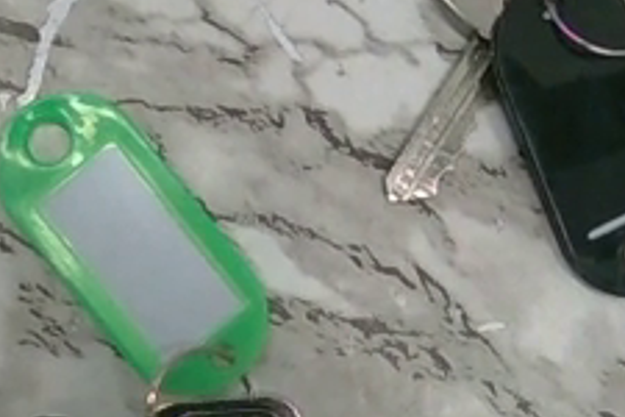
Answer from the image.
Q1. If the green-tagged key at <98, 201> is handed over to where the black tag at <590, 118> sits, which way does it travel in the image, right or left?
A1. Right

Q2. Passing an item from the spot of the black tag at <590, 118> to the spot of the green-tagged key at <98, 201>, which image direction does it move: right or left?
A2. Left

